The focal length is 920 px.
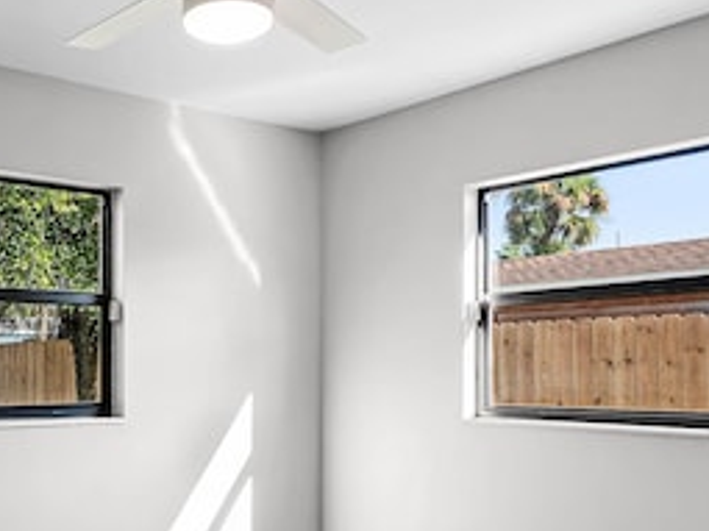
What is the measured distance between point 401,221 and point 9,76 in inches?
70.3

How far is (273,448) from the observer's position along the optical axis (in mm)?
4271

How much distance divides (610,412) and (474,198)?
103 cm

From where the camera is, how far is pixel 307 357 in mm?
4471

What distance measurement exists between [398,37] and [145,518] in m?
2.10

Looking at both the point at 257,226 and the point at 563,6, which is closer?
the point at 563,6

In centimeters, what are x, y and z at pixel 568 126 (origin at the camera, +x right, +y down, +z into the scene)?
(76, -49, 373)

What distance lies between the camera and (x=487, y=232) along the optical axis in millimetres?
4063

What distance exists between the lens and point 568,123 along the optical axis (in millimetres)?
3734

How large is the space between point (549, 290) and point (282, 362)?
1.24m

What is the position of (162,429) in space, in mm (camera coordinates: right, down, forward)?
(-809, 693, 3796)

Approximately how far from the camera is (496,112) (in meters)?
3.95

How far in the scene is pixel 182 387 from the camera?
3.89m

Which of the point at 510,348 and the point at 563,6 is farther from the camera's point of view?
the point at 510,348

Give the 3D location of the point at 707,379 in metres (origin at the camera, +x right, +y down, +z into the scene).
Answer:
(1.15, 0.40, 3.38)

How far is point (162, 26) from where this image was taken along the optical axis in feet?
10.2

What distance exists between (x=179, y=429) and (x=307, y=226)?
122 cm

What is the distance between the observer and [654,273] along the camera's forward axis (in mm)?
3559

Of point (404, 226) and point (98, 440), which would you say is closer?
point (98, 440)

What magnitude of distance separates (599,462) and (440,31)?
5.35 feet
